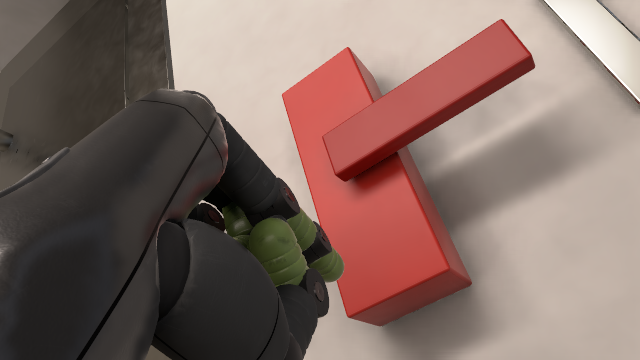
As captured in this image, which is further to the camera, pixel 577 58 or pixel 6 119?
pixel 6 119

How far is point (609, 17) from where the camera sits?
291mm

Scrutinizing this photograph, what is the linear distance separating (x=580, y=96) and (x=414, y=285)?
16.4 cm

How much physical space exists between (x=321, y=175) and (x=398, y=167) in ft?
0.198

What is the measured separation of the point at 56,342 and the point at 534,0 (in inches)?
14.53

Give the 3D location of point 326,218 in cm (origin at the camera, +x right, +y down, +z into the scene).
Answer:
(0.4, 2.6, 31.0)

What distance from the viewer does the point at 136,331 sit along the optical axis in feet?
0.261

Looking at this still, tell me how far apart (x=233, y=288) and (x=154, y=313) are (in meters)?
0.018

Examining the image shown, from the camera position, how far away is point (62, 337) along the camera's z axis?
68 millimetres

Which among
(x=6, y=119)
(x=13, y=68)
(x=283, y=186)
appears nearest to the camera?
(x=283, y=186)

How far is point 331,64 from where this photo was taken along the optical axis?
0.365 meters

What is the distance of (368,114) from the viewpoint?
299 mm

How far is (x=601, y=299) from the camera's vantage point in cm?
24.4

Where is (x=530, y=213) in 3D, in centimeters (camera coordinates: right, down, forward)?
(13.1, 2.1, 28.1)

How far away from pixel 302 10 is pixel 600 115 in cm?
31.8

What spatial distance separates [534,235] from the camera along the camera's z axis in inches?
10.82

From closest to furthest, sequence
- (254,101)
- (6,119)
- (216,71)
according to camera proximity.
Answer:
1. (254,101)
2. (216,71)
3. (6,119)

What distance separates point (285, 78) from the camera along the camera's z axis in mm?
462

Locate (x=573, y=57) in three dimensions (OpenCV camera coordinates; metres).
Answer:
(0.170, -0.082, 0.303)

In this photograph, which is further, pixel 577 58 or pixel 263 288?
pixel 577 58

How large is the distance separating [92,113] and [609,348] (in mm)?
1071

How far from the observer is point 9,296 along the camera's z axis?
66 mm

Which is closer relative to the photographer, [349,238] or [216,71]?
[349,238]
